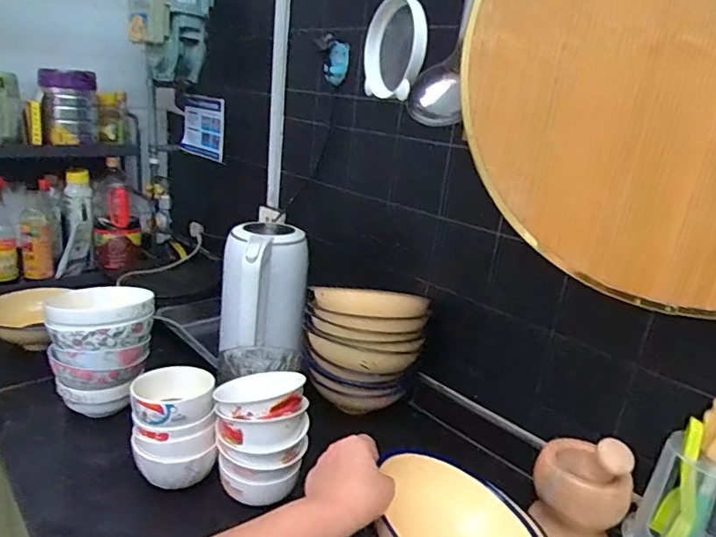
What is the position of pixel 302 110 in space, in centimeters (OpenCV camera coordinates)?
(-11.8, -33.1, 111.4)

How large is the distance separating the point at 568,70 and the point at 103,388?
2.345ft

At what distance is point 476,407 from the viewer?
866mm

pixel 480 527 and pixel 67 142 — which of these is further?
pixel 67 142

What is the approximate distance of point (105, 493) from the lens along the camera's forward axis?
73.8 centimetres

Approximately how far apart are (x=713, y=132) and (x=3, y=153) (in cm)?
133.4

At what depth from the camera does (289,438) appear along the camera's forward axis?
0.633 meters

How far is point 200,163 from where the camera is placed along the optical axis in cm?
145.8

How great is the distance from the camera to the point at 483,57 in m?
0.572

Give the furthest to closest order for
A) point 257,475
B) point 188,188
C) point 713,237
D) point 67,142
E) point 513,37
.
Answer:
point 188,188
point 67,142
point 257,475
point 513,37
point 713,237

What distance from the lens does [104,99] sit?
1.267 m

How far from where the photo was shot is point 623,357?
70.8 centimetres

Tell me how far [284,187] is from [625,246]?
778 millimetres

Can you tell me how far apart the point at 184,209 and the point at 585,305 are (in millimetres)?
1093

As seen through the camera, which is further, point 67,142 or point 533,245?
point 67,142

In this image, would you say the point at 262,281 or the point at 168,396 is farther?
the point at 262,281

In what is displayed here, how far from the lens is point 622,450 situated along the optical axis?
0.607 metres

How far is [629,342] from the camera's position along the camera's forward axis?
0.702m

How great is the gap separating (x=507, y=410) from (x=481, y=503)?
0.283 meters

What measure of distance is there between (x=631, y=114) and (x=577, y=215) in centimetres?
10.3

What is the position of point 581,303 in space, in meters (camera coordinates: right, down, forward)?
(0.297, 0.047, 0.737)

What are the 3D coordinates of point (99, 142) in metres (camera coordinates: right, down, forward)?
(-0.641, -0.312, 1.280)

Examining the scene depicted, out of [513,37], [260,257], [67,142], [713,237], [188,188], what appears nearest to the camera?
[713,237]
